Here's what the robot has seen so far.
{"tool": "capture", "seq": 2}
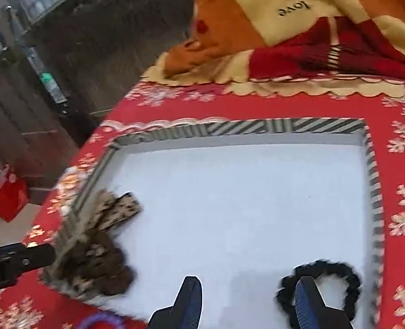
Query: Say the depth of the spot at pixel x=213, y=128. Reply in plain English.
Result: The distance from the camera to the spot at pixel x=213, y=128 is 34.3 centimetres.
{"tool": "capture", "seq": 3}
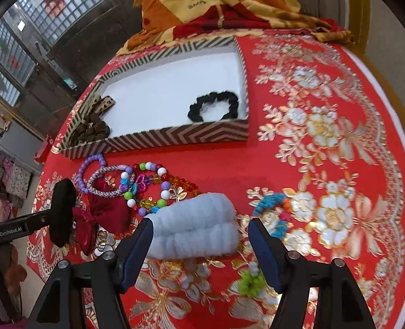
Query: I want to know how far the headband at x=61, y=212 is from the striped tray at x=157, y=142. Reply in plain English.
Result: Measured point to point, the headband at x=61, y=212 and the striped tray at x=157, y=142 are 18.5 centimetres apart.
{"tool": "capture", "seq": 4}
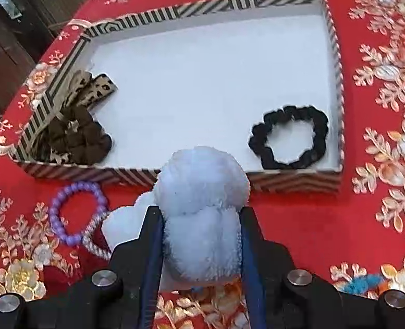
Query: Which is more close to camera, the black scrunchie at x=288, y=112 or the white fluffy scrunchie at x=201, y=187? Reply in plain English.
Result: For the black scrunchie at x=288, y=112 versus the white fluffy scrunchie at x=201, y=187, closer to the camera is the white fluffy scrunchie.
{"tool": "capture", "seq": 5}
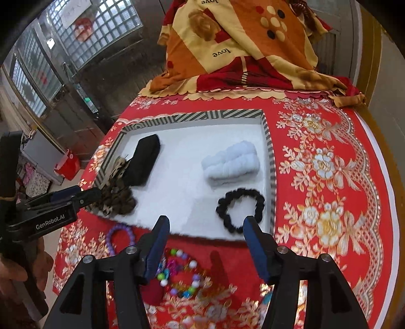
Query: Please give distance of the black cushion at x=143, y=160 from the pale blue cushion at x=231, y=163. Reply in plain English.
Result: The vector from the black cushion at x=143, y=160 to the pale blue cushion at x=231, y=163 has a length of 16.0 centimetres.
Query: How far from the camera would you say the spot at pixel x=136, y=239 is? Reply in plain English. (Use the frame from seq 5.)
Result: The distance from the camera to the spot at pixel x=136, y=239 comes out to 22.4 centimetres.
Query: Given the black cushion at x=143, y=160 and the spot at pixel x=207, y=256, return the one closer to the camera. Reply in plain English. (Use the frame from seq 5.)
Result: The nearer to the camera, of the black cushion at x=143, y=160 and the spot at pixel x=207, y=256, is the spot at pixel x=207, y=256.
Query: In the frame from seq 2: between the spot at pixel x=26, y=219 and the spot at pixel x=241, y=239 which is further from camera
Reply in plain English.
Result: Comparing the spot at pixel x=26, y=219 with the spot at pixel x=241, y=239, the object at greater depth is the spot at pixel x=26, y=219.
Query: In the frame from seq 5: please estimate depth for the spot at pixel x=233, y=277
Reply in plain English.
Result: The spot at pixel x=233, y=277 lies at roughly 16.9 centimetres from the camera.
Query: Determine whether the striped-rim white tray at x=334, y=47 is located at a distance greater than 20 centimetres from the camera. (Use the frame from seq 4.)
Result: Yes.
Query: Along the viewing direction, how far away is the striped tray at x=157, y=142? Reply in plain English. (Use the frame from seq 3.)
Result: The depth at the striped tray at x=157, y=142 is 19.7 centimetres.
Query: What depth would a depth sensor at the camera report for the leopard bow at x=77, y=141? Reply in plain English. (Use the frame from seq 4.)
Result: The leopard bow at x=77, y=141 lies at roughly 30.9 centimetres from the camera.
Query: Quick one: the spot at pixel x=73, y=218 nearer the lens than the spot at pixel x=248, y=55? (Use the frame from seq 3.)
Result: Yes.
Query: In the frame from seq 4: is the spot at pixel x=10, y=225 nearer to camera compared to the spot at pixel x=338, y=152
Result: No.
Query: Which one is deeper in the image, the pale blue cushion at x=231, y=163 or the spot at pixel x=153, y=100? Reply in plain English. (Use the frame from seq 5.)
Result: Checking the spot at pixel x=153, y=100 against the pale blue cushion at x=231, y=163, the farther from the camera turns out to be the spot at pixel x=153, y=100.
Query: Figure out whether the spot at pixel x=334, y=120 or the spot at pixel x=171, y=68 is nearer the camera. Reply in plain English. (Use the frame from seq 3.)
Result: Comparing how far the spot at pixel x=171, y=68 and the spot at pixel x=334, y=120 are from the camera, the nearer is the spot at pixel x=334, y=120.
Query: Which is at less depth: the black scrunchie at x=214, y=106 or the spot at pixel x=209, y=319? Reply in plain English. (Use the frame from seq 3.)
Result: Looking at the black scrunchie at x=214, y=106 and the spot at pixel x=209, y=319, the camera sits closer to the spot at pixel x=209, y=319.
